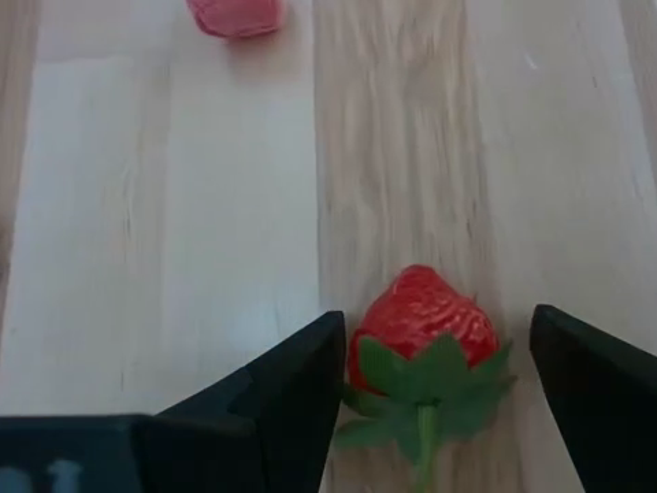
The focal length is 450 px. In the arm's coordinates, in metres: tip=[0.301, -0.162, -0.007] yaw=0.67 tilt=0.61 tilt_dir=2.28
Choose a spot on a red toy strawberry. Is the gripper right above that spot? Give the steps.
Red toy strawberry: pixel (419, 329)
Where the gripper would land: (436, 328)
Gap right in the picture: about -0.004 m
Gap up in the picture: about -0.002 m
Picture right, in the arm's axes = (cos(yaw), sin(yaw)) = (cos(0.67), sin(0.67)) = (0.784, 0.621)
Picture up, in the arm's axes = (-sin(yaw), cos(yaw)) = (-0.621, 0.784)
Move = gap right * picture right + gap up * picture up = -0.004 * (0.784, 0.621) + (-0.002) * (-0.621, 0.784) = (-0.002, -0.004) m
New position = tip + move = (0.301, -0.162) + (-0.002, -0.004) = (0.299, -0.166) m
Length of the move = sqrt((-0.002)^2 + (-0.004)^2) = 0.004 m
Lined up (within 0.02 m)? 0.004 < 0.02, so yes
